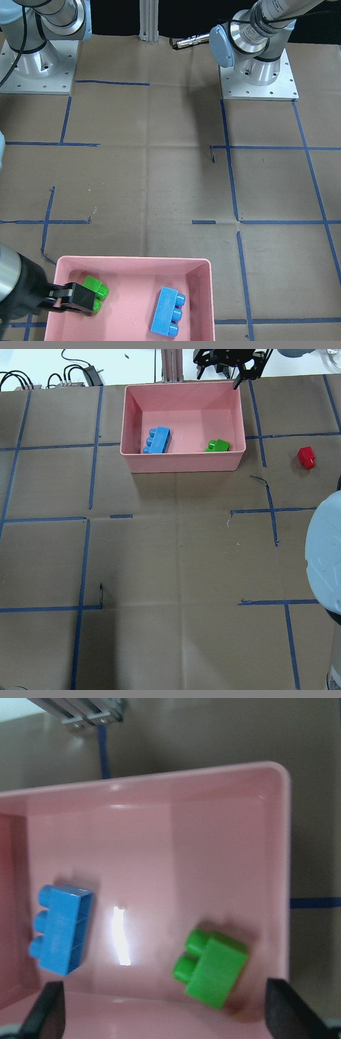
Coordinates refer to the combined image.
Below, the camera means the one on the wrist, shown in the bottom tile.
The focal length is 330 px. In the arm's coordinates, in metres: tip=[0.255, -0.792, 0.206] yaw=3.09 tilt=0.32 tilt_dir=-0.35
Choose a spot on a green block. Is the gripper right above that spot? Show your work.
Green block: at (213, 967)
Going straight down, the gripper lands at: (207, 919)
Gap right in the picture ~ 0.008 m
Gap up in the picture ~ -0.042 m
Picture right, in the arm's axes = (cos(yaw), sin(yaw)) = (cos(3.09), sin(3.09)) = (-0.999, 0.052)
Picture up, in the arm's axes = (-sin(yaw), cos(yaw)) = (-0.052, -0.999)
Move = gap right * picture right + gap up * picture up = 0.008 * (-0.999, 0.052) + (-0.042) * (-0.052, -0.999) = (-0.006, 0.042) m
Goal = tip + move = (0.255, -0.792) + (-0.006, 0.042) = (0.249, -0.750) m
Length of the move = sqrt((-0.006)**2 + 0.042**2) = 0.042 m
Lined up (within 0.02 m)? 0.042 >= 0.02, so no
